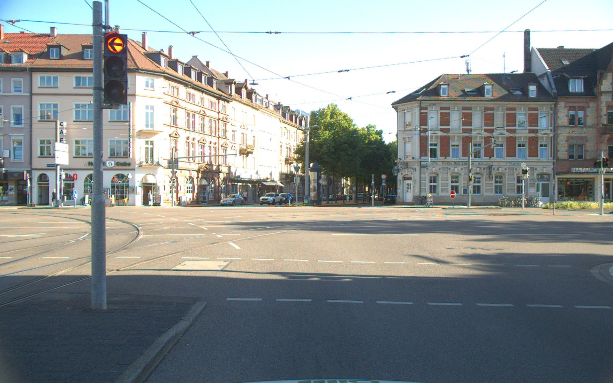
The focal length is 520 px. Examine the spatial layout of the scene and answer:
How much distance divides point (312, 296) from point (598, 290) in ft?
15.2

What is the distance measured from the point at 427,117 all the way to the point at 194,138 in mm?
29316

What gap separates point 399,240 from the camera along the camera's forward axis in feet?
50.0

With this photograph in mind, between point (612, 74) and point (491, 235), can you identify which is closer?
point (491, 235)

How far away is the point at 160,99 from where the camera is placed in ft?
192

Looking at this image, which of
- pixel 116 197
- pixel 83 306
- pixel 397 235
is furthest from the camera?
pixel 116 197

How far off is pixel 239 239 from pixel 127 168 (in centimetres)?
4638

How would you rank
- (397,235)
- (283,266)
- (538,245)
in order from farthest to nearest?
(397,235) > (538,245) > (283,266)

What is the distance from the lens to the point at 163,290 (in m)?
7.37

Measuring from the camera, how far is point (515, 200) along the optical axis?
52842 mm

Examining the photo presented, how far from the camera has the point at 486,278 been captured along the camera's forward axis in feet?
29.7

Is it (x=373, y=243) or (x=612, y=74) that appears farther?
(x=612, y=74)

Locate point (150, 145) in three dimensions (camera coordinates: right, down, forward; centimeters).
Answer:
(-1812, -458, 5810)

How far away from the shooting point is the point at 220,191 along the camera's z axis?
73380mm

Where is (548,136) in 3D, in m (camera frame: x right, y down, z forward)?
(26.71, -5.55, 58.13)

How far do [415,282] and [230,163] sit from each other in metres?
69.7

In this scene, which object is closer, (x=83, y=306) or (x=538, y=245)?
(x=83, y=306)

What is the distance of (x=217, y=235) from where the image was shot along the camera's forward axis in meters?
15.9

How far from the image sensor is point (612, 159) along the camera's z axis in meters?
56.8

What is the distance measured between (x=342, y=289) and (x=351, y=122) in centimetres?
6311

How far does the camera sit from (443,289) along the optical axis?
8.06 metres

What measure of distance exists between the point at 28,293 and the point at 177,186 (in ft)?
187

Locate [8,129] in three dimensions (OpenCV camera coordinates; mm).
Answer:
(-33446, -6223, 56817)
